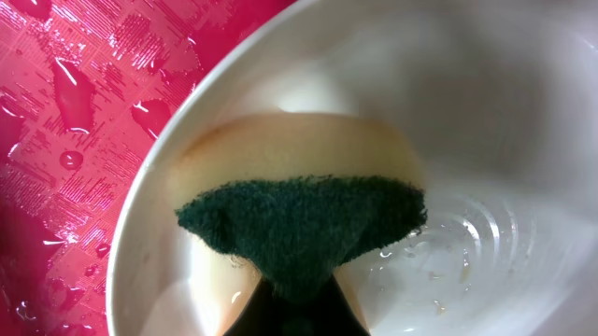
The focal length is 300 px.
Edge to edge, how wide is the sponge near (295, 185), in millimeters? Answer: 56 millimeters
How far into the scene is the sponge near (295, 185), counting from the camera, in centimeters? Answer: 7.0 centimeters
